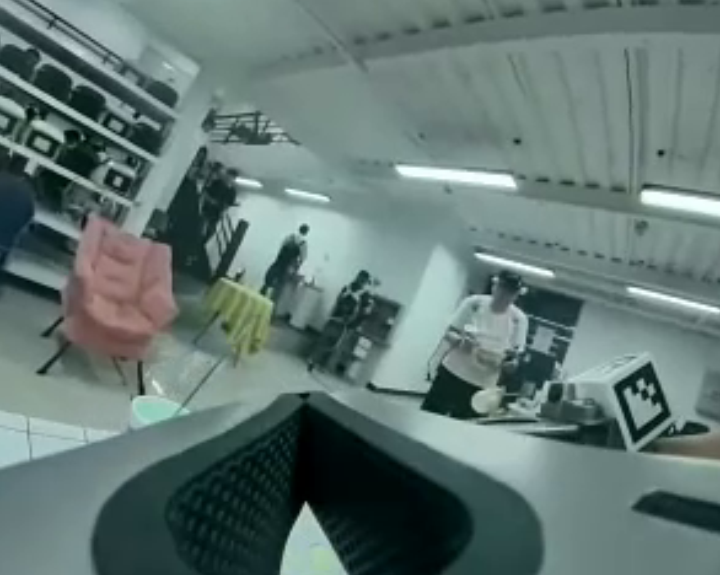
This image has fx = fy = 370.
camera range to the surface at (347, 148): 4635 millimetres
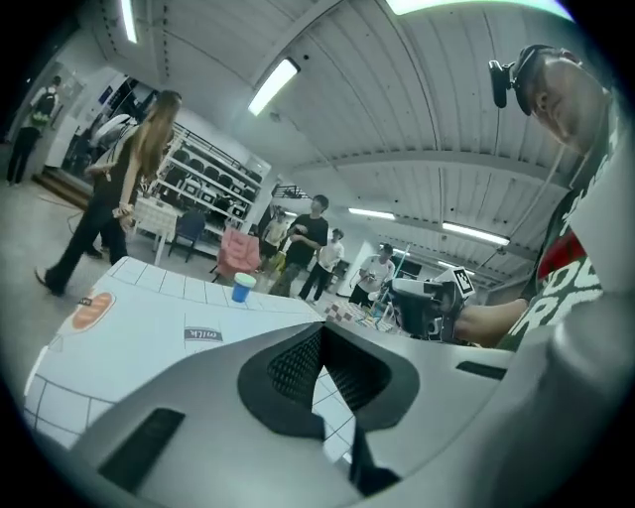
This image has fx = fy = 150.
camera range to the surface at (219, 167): 2518 millimetres
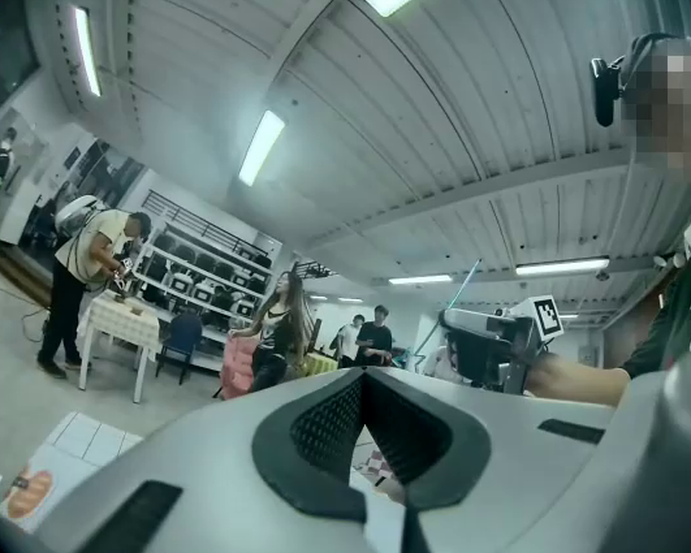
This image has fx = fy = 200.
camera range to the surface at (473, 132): 1199 millimetres
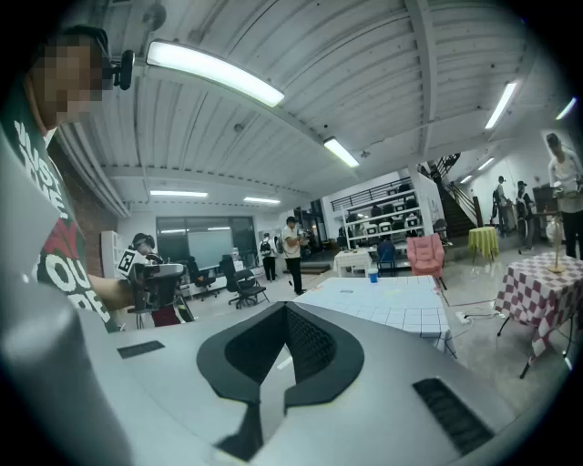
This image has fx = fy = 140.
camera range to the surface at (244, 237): 5404 millimetres
